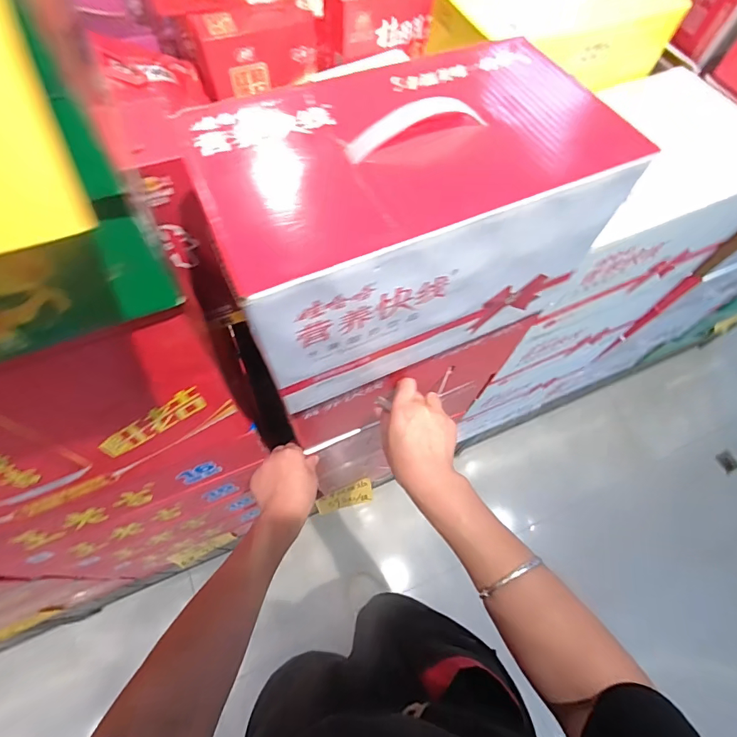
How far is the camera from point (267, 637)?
1.139m

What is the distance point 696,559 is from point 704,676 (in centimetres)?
40.1

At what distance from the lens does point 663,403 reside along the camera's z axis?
1506 millimetres

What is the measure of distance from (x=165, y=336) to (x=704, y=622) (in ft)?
6.714

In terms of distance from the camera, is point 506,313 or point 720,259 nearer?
point 506,313

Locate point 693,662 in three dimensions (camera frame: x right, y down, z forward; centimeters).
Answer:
(117.6, 106.3, 148.5)

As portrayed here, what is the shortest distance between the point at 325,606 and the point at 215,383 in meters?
1.050

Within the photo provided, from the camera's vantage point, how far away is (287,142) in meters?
0.297

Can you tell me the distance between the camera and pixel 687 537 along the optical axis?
1.519 metres

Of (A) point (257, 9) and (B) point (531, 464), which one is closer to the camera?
(A) point (257, 9)

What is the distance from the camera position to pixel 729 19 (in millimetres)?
528

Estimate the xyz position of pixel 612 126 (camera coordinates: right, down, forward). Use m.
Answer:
(0.184, -0.182, 0.309)

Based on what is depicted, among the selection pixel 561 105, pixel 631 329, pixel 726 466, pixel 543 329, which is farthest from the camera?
pixel 726 466

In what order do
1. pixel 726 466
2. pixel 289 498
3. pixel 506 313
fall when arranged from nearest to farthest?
1. pixel 506 313
2. pixel 289 498
3. pixel 726 466

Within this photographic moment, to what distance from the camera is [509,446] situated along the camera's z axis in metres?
1.662

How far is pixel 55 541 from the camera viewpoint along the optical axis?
564mm

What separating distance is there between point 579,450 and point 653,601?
63.3 cm

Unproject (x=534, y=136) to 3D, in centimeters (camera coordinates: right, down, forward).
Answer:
(12.6, -17.5, 31.0)

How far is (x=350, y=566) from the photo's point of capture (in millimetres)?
1258

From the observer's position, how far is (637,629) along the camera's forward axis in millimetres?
1585

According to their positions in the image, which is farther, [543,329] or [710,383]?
[710,383]

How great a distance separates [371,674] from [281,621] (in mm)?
837

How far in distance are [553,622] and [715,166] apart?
605 mm
